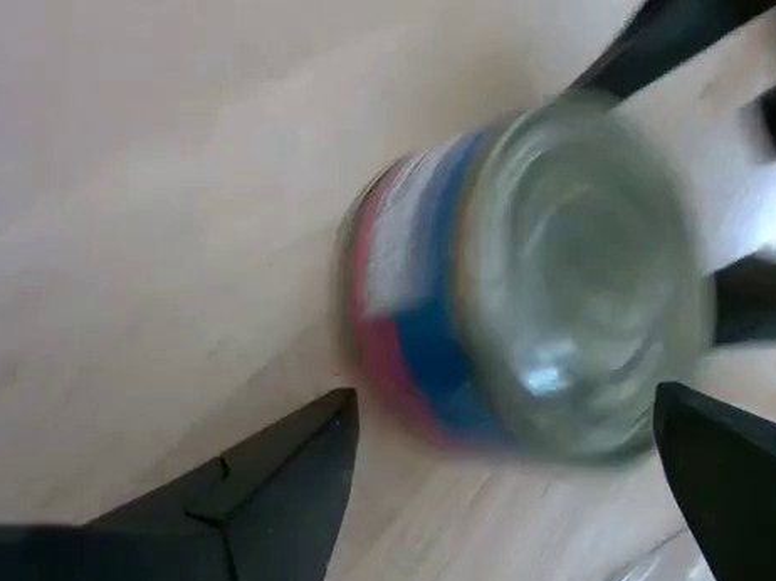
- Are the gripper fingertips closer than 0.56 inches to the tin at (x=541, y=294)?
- No.
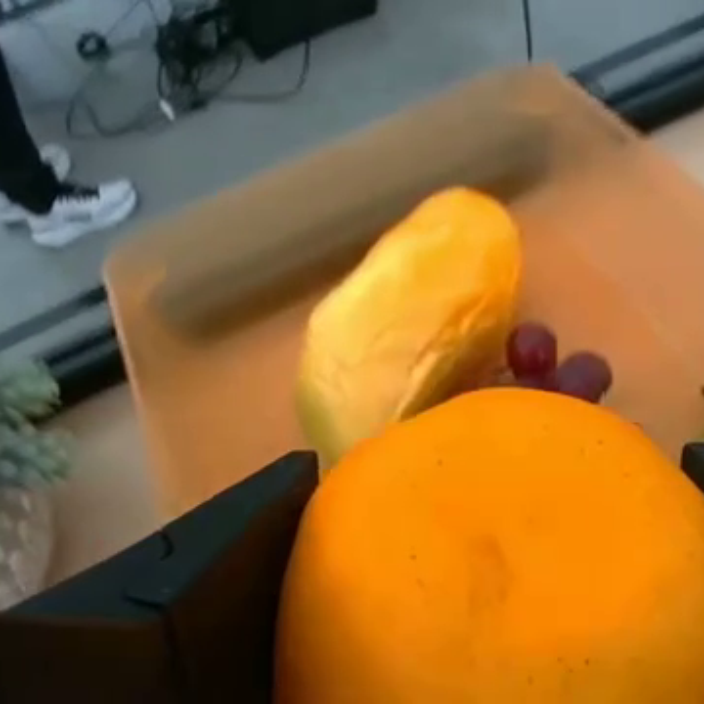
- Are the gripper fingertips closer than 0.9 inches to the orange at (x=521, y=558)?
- No.
